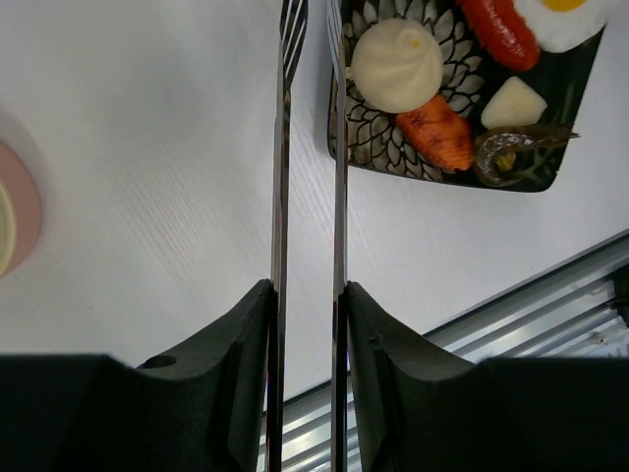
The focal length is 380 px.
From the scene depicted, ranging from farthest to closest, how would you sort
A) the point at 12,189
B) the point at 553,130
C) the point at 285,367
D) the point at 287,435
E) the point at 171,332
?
the point at 287,435 → the point at 285,367 → the point at 171,332 → the point at 553,130 → the point at 12,189

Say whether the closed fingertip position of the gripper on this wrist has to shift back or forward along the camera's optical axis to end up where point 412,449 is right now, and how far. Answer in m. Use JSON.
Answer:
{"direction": "back", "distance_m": 0.095}

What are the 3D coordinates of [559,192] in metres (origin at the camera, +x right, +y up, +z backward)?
(0.215, 0.042, -0.335)

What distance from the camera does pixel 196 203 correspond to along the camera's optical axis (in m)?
0.280

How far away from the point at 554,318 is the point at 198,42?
1.301 ft

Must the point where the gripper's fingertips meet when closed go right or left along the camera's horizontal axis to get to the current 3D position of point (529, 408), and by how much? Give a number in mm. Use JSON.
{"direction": "right", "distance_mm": 20}

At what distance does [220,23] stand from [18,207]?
171mm

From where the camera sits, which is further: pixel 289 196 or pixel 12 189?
pixel 289 196

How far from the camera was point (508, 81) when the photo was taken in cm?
26.6

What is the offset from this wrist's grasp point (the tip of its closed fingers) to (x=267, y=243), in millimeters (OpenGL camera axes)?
(-36, 16, -150)

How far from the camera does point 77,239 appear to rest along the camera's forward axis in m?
0.272

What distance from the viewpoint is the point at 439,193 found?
0.314 m

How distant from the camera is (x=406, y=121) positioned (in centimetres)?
26.7

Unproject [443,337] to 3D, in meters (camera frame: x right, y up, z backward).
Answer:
(0.120, -0.092, -0.359)

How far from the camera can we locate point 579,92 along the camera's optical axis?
0.285m

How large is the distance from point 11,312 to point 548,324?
466 mm

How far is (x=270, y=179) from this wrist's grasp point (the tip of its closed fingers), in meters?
0.153

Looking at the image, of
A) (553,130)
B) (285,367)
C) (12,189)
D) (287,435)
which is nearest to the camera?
(12,189)

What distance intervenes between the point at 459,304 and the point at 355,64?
0.229m

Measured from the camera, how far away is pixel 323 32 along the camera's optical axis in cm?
26.2

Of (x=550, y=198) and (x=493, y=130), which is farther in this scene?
(x=550, y=198)

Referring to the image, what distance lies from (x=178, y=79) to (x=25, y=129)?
10.4 centimetres

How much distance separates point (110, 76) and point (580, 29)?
326 millimetres

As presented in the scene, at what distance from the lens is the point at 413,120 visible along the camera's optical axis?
0.870 feet

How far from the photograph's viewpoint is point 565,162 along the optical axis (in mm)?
327

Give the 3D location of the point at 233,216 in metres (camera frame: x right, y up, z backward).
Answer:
(-0.062, 0.017, -0.288)
